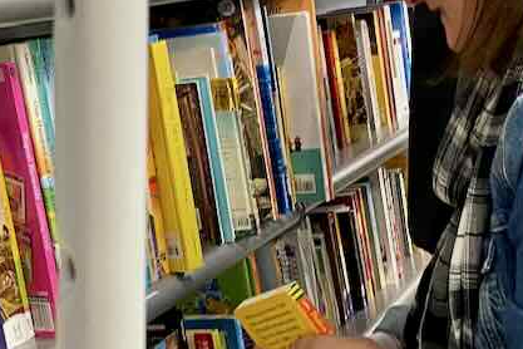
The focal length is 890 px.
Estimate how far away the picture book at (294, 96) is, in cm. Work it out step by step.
Opposite edges: (288, 12), (318, 201)
Actual size ≈ 33.5 cm
Size in pixels = sqrt((318 - 288)^2 + (201 - 12)^2) = 191 px
Depth = focal length * actual size / size in pixels = 890 * 33.5 / 191 = 156.1 cm
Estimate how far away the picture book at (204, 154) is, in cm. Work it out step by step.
Opposite edges: (191, 80), (219, 245)
Actual size ≈ 24.3 cm
Size in pixels = sqrt((219 - 191)^2 + (245 - 80)^2) = 167 px
Depth = focal length * actual size / size in pixels = 890 * 24.3 / 167 = 129.5 cm
